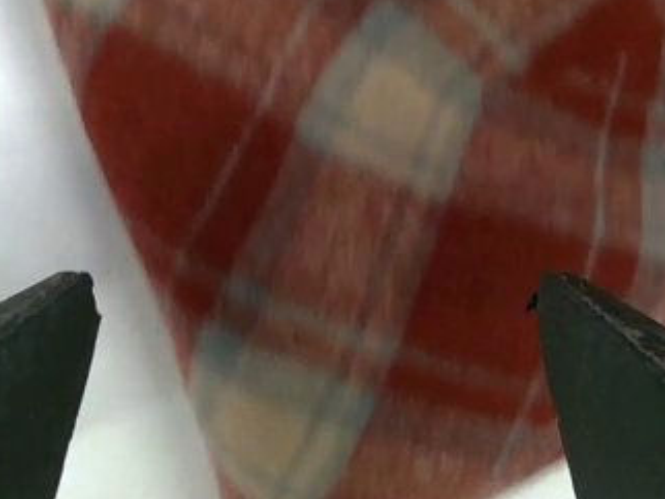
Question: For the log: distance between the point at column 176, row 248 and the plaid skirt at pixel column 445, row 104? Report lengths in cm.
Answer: 7.9 centimetres.

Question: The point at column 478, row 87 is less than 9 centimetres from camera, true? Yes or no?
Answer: No.

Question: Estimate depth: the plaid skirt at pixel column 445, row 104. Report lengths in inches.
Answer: 8.3 inches.

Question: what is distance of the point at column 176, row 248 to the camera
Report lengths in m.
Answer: 0.192 metres.

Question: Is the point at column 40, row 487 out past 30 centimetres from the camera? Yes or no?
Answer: No.

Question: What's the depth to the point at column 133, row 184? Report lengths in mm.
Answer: 191 millimetres.

